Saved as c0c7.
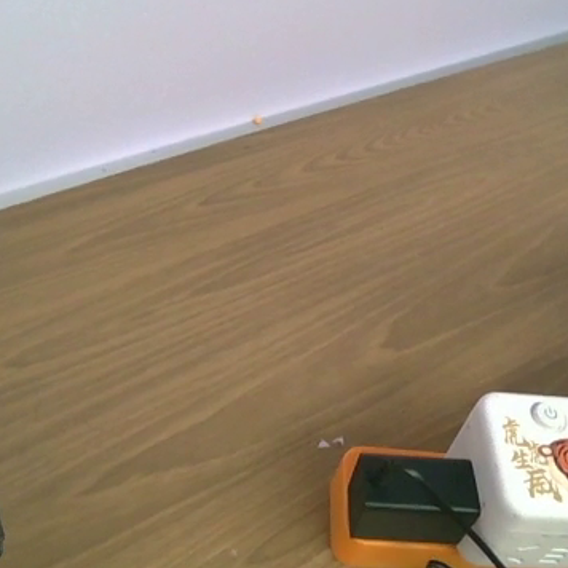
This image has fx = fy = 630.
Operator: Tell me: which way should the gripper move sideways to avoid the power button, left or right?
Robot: Left.
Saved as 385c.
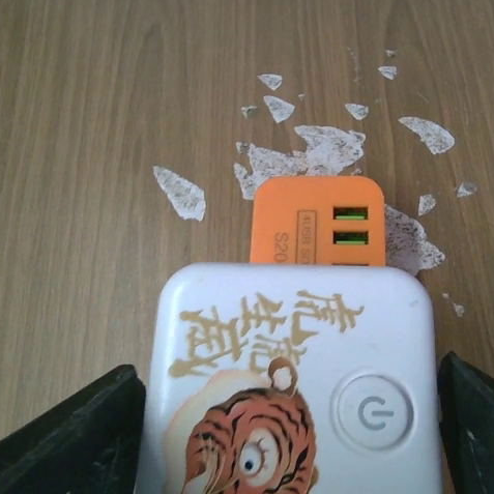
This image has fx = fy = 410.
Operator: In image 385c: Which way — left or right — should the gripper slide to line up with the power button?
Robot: Right.
